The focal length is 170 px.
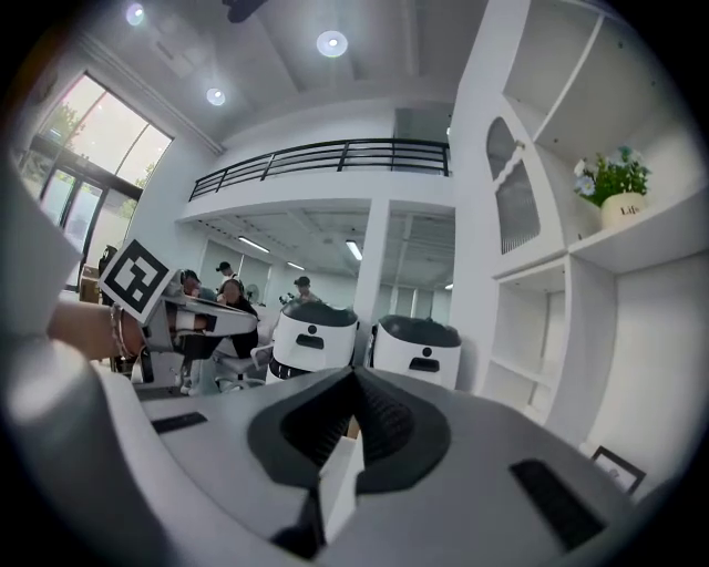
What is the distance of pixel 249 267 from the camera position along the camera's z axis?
218.28 inches

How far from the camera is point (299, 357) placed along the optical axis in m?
0.922

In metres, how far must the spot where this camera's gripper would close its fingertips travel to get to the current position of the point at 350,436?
0.773

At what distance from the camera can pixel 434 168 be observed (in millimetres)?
1988

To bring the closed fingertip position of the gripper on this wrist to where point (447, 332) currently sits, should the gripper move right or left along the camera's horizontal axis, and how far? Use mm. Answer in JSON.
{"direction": "right", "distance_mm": 514}

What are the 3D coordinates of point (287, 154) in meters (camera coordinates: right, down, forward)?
(-1.316, -2.439, 2.511)

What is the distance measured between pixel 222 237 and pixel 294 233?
2.923m

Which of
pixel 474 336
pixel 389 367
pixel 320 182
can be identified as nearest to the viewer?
pixel 389 367

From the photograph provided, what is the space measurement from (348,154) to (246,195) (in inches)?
72.30

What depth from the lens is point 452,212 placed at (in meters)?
1.769

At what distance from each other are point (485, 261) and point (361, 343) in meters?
1.282

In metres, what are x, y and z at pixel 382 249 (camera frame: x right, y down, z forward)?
(0.272, -0.378, 1.773)

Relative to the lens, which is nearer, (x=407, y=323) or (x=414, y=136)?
(x=407, y=323)

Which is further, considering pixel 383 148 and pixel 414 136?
pixel 414 136

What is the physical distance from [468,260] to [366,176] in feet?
5.214

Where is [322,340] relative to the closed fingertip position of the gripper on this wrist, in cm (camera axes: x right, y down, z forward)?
(-20.0, 28.1, 84.1)

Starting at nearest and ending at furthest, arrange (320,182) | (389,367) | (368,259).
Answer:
(389,367)
(368,259)
(320,182)

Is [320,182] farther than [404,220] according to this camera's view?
No

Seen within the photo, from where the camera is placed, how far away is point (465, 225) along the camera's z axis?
1354 mm

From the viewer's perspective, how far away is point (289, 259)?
218.33 inches

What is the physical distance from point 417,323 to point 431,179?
6.048 ft

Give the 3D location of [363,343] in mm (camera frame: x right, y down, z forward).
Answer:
(61, 591, 1594)

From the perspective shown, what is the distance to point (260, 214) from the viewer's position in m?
3.039

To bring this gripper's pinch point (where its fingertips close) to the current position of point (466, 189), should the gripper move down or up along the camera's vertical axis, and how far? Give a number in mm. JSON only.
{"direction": "up", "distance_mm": 973}

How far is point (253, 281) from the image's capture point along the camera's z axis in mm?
5665

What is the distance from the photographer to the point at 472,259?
1170 mm

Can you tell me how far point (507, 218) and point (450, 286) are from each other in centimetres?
553.3
